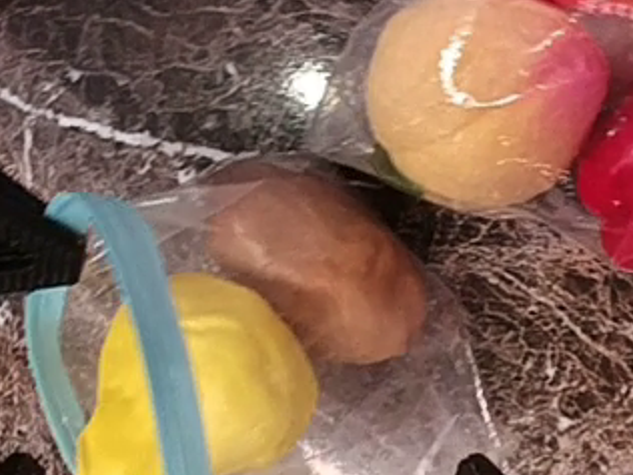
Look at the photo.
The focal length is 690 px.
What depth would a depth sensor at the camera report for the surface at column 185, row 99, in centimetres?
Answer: 31.1 centimeters
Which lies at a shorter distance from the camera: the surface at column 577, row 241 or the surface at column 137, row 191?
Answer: the surface at column 577, row 241
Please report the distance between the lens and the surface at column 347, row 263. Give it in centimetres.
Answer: 22.1 centimeters
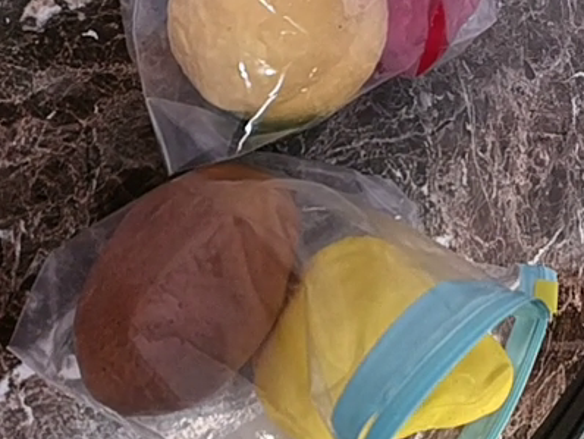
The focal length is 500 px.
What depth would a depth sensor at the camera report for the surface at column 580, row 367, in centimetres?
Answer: 35.1 centimeters
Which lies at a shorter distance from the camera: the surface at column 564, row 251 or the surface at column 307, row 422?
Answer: the surface at column 307, row 422
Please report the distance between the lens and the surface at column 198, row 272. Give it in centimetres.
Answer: 12.2 centimeters
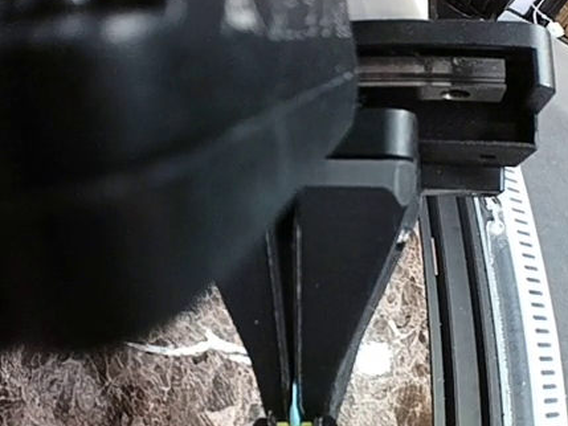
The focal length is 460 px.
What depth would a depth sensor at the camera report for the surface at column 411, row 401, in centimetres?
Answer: 24.7 centimeters
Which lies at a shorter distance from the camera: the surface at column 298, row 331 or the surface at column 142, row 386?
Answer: the surface at column 298, row 331
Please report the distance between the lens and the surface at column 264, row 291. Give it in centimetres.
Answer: 9.2 centimeters
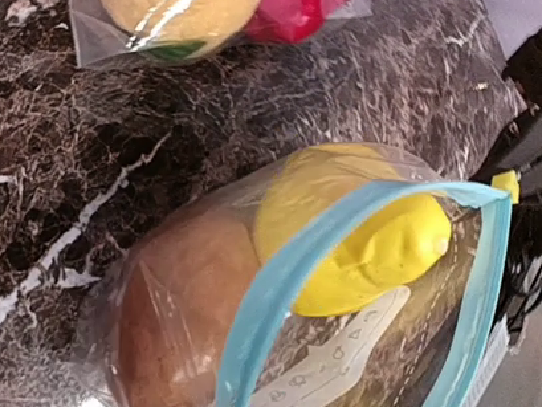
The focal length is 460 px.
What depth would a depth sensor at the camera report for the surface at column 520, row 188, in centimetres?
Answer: 16.8 centimeters
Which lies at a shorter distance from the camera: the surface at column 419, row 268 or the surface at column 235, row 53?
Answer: the surface at column 419, row 268
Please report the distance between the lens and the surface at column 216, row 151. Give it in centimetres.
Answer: 24.4 centimeters
